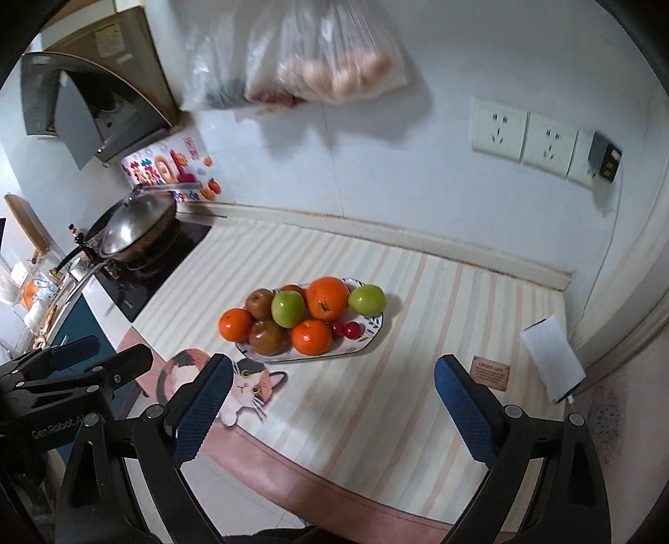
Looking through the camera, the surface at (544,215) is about 34.0 centimeters away.
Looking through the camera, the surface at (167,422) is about 6.4 centimeters away.
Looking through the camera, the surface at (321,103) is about 38.9 centimeters away.
